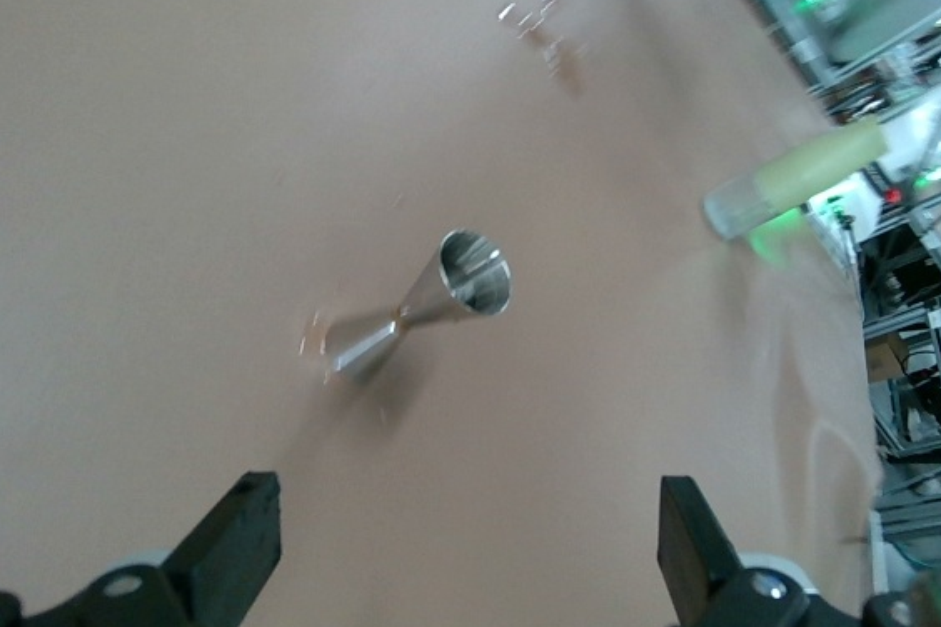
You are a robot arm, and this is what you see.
I want to know the distance between the gripper fingertips and the metal jigger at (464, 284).
Answer: Approximately 0.188 metres
